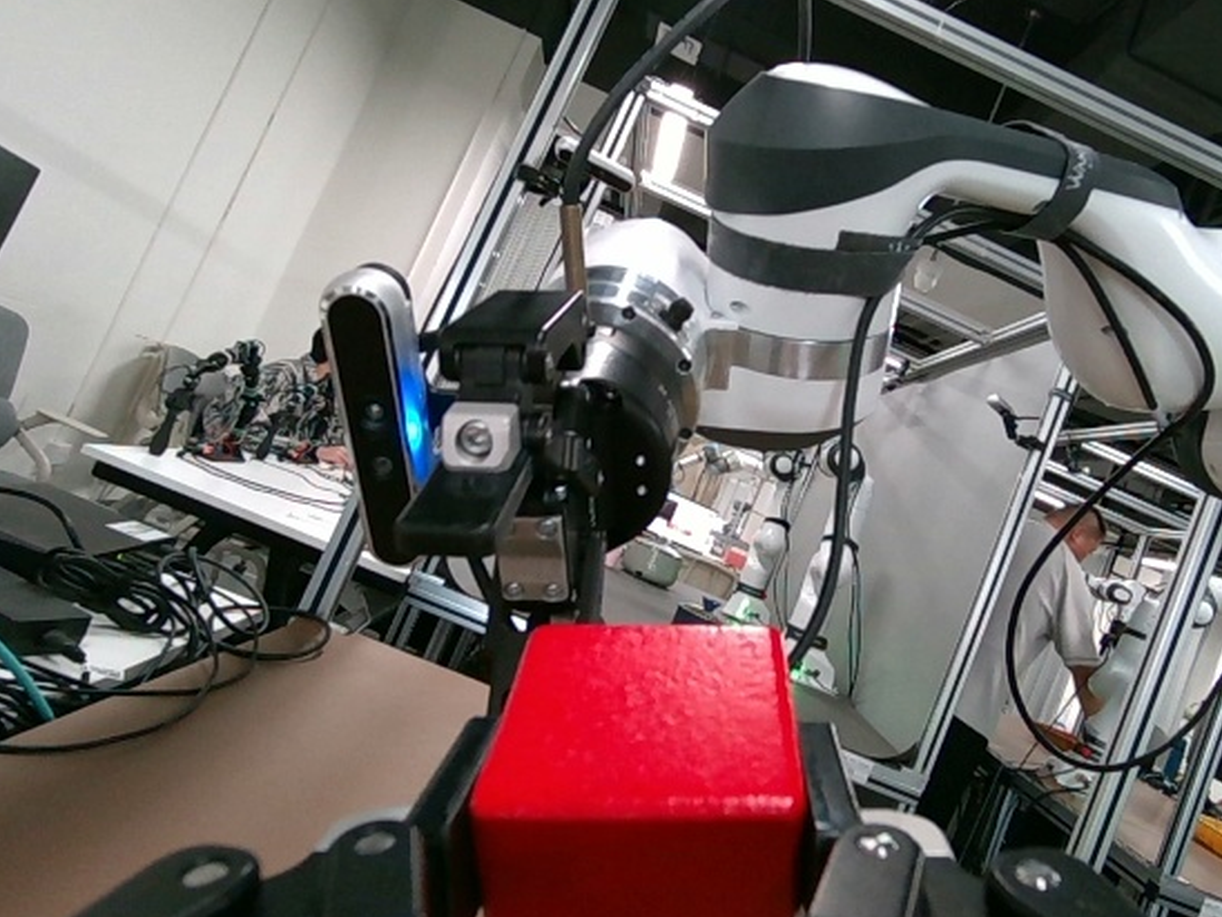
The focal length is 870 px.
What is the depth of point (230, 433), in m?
2.26
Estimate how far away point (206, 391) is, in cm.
206.5
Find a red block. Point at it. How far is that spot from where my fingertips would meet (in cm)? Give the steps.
Where the fingertips would meet: at (648, 764), depth ≈ 16.4 cm
Red block: at (638, 797), depth ≈ 12.4 cm
Forward = object depth - fingertip depth = 12.4 - 16.4 = -4.0 cm
Right of the fingertips ≈ 0.1 cm
Down from the fingertips ≈ -1.0 cm
Total distance = √(forward² + right² + down²) = √((-4.0)² + 0.1² + (-1.0)²) = 4.1 cm
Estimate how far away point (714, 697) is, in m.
0.14
